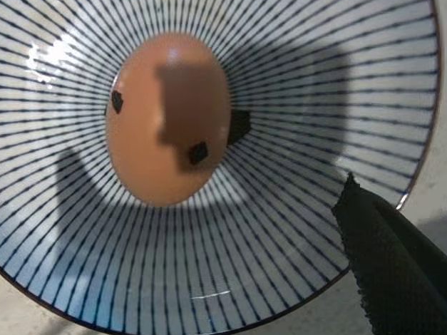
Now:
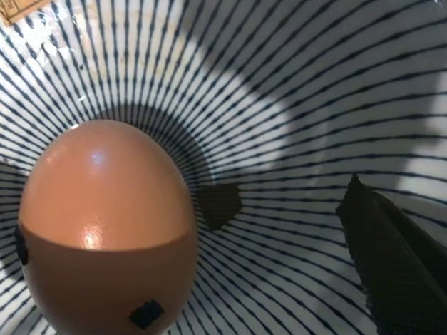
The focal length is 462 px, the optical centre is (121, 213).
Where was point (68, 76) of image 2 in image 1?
[148, 14]
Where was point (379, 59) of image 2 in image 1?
[351, 34]
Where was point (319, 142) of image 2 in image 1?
[308, 90]
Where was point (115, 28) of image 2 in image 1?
out of view
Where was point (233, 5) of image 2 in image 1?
out of view
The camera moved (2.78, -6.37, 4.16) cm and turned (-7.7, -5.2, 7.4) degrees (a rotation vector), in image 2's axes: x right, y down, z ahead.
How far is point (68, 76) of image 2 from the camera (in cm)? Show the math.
Same point in image 1: (148, 14)
Lens distortion: small
Without the rotation = (148, 14) rotated by (7.7, 5.2, -7.4) degrees = (162, -71)
Disparity in y = -71 - 76 = -147 px
Pixels from centre = -71 - 213 = -284 px
Depth = (focal length * move down - pixels from centre * move ahead) / disparity = (462 * (-6.37) - (-284) * 4.16) / (-147) = (-2942.94 - (-1181.44)) / (-147) = -1761.5 / (-147) = 12.0 cm
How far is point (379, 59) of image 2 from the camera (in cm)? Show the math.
Same point in image 1: (351, 34)
Lens distortion: small
Without the rotation = (351, 34) rotated by (7.7, 5.2, -7.4) degrees = (392, -89)
Disparity in y = -89 - 59 = -148 px
Pixels from centre = -89 - 213 = -302 px
Depth = (focal length * move down - pixels from centre * move ahead) / disparity = (462 * (-6.37) - (-302) * 4.16) / (-148) = (-2942.94 - (-1256.32)) / (-148) = -1686.62 / (-148) = 11.4 cm
